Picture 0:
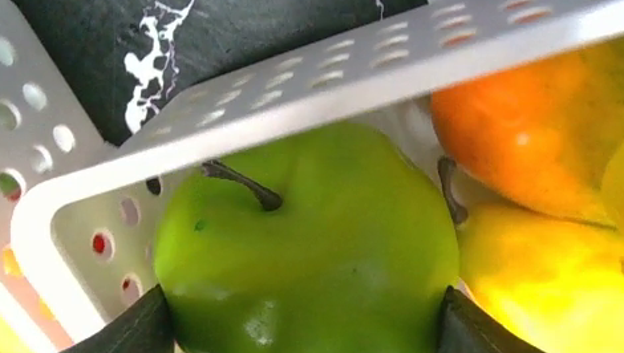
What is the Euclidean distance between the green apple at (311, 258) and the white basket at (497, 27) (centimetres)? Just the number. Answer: 5.6
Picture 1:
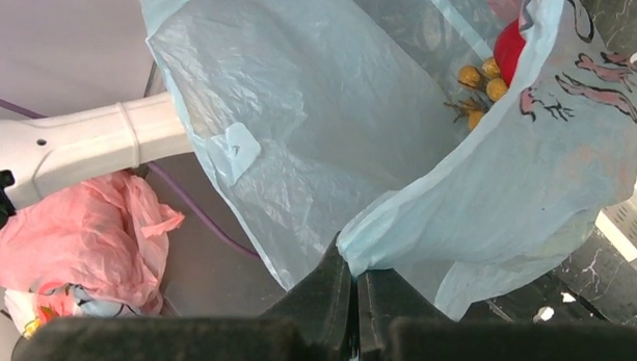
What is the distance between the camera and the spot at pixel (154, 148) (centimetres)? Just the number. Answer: 45.1
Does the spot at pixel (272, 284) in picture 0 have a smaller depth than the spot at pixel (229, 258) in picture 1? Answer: Yep.
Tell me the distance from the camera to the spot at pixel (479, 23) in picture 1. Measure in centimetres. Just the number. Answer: 42.1
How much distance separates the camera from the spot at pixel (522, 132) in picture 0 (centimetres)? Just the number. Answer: 13.7
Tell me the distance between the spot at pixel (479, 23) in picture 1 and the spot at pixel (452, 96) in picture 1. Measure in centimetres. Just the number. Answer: 7.5
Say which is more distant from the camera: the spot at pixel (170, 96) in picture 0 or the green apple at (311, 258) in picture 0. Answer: spot at pixel (170, 96) in picture 0
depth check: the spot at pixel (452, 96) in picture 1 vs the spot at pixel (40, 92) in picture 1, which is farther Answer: spot at pixel (40, 92) in picture 1
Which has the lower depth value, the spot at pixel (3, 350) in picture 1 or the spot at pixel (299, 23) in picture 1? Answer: spot at pixel (299, 23) in picture 1
